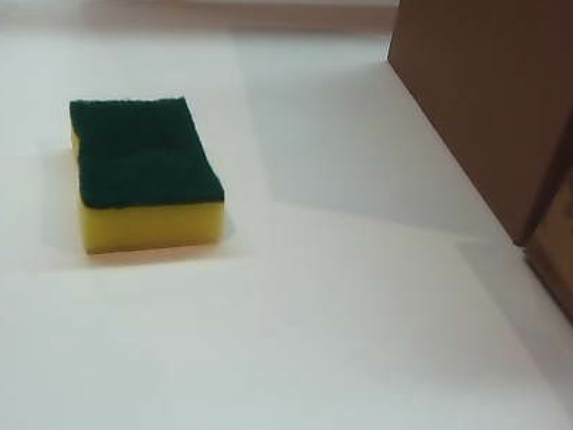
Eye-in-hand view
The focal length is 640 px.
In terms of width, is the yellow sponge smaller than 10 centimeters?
yes
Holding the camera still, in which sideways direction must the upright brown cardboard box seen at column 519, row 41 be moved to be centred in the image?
left
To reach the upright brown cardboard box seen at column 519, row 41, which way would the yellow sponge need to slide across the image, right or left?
right
